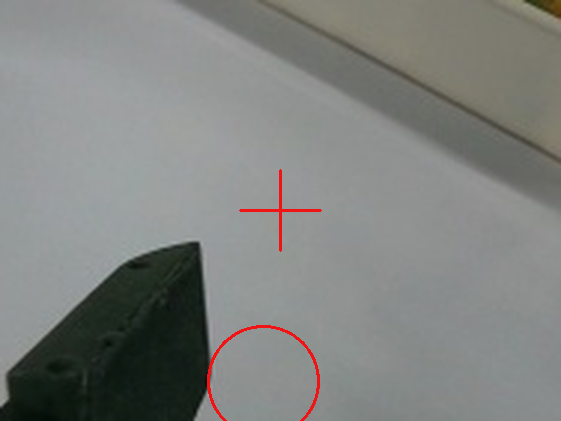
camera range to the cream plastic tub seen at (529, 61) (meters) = 0.172
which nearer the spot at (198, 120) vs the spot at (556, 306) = spot at (556, 306)
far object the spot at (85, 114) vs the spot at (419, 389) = spot at (85, 114)
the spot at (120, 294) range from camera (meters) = 0.083
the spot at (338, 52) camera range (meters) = 0.224
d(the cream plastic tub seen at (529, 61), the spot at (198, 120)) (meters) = 0.098
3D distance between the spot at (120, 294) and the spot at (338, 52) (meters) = 0.161
